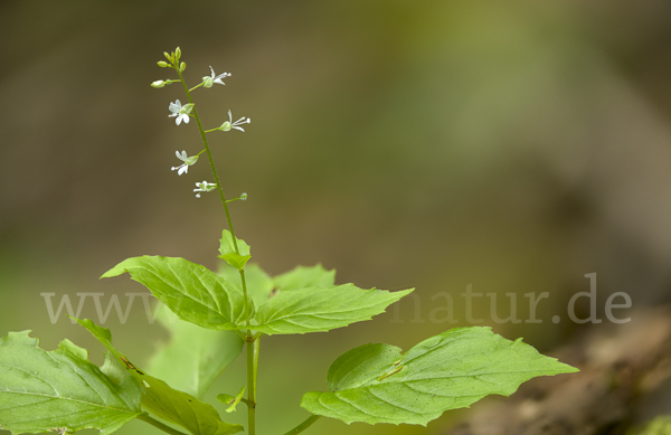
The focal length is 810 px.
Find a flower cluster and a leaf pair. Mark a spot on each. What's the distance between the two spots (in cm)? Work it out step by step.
Flower cluster: pixel (190, 112), depth ~ 18.8 cm
Leaf pair: pixel (272, 312), depth ~ 19.3 cm
Difference across the image ~ 5.1 cm
Depth difference = 19.3 - 18.8 = 0.5 cm
Straight-line distance = sqrt(difference across the image**2 + depth difference**2) = sqrt(5.1**2 + 0.5**2) = 5.1 cm
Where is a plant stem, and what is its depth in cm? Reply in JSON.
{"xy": [218, 187], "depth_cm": 18.0}
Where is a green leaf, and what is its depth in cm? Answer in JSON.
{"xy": [426, 376], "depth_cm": 18.4}
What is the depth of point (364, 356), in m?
0.194
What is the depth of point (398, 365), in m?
0.188
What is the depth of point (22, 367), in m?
0.185
